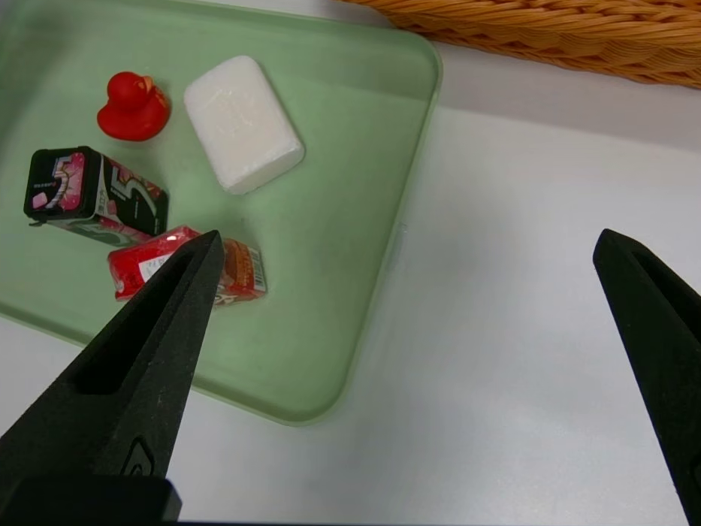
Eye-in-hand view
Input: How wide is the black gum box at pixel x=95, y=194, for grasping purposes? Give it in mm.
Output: 52 mm
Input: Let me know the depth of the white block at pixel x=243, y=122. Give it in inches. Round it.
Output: 13 in
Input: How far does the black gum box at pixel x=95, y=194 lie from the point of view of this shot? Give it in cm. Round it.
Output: 28 cm
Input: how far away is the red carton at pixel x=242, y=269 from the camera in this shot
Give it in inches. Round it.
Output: 11 in
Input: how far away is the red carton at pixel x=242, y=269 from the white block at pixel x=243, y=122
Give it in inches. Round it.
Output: 4 in
